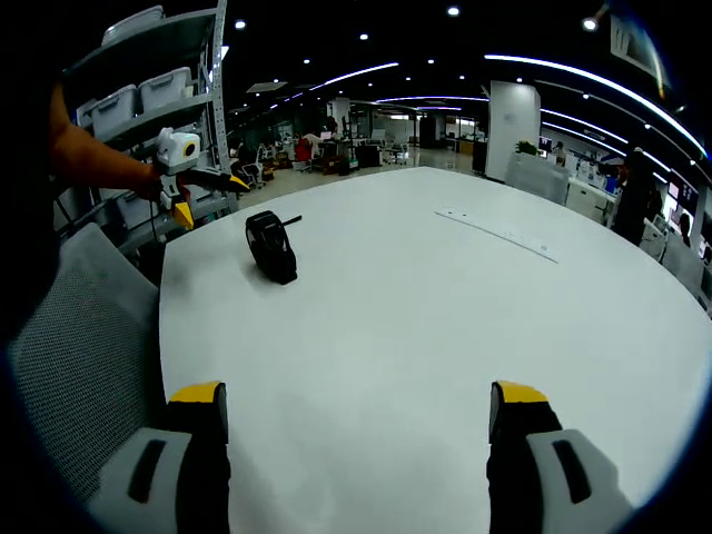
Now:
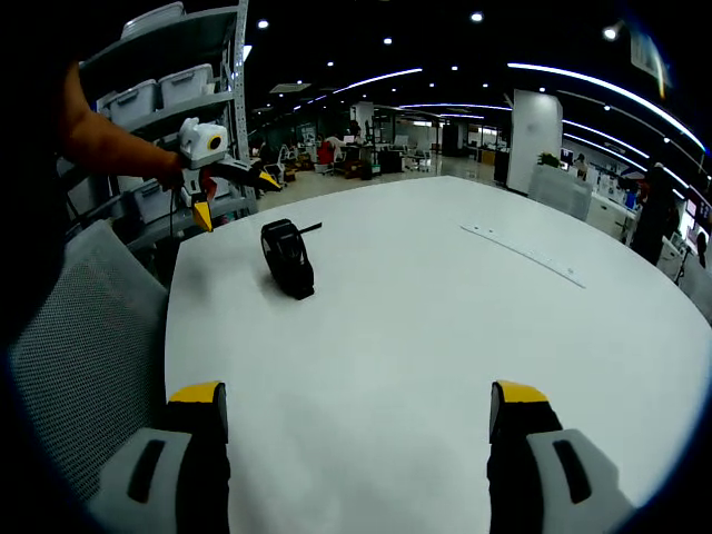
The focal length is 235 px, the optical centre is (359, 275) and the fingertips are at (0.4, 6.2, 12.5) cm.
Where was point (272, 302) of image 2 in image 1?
[258, 290]
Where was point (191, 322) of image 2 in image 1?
[183, 318]
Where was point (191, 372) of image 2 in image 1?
[186, 369]
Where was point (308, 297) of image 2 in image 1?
[293, 283]
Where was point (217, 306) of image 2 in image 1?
[207, 298]
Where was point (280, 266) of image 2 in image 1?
[265, 254]
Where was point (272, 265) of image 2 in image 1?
[256, 254]
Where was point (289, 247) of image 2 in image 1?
[272, 236]
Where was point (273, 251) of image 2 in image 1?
[257, 241]
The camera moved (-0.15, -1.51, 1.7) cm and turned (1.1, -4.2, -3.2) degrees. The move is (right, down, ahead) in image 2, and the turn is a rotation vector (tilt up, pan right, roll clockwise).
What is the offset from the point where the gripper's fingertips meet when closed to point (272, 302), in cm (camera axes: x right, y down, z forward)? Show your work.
Same point in image 1: (258, 290)
Lens distortion: small
With the camera's turn undone = (258, 290) rotated by (-1.1, 4.2, 3.2) degrees = (277, 289)
Disparity in y = 289 - 302 = -13 px
Pixels from centre = 289 - 275 = 14 px
Depth = (focal length * move down - pixels from centre * move ahead) / disparity = (235 * (-1.51) - 14 * 1.7) / (-13) = (-354.85 - 23.8) / (-13) = -378.65 / (-13) = 29.1 cm
Right of the camera: about -11.4 cm
Down from the camera: about 3.5 cm
Offset = (right, down, depth) - fingertips = (-11.4, 3.5, 29.1) - (0.4, 6.2, 12.5) = (-11.8, -2.7, 16.6) cm
Between the fingers? no
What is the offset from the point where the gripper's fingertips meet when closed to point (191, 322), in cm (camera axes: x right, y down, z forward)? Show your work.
Same point in image 1: (183, 318)
Lens distortion: too large to triangulate
Estimated depth: about 25.7 cm
Right of the camera: about -22.8 cm
Down from the camera: about 6.3 cm
Offset = (right, down, depth) - fingertips = (-22.8, 6.3, 25.7) - (0.4, 6.2, 12.5) = (-23.2, 0.1, 13.2) cm
Between the fingers? no
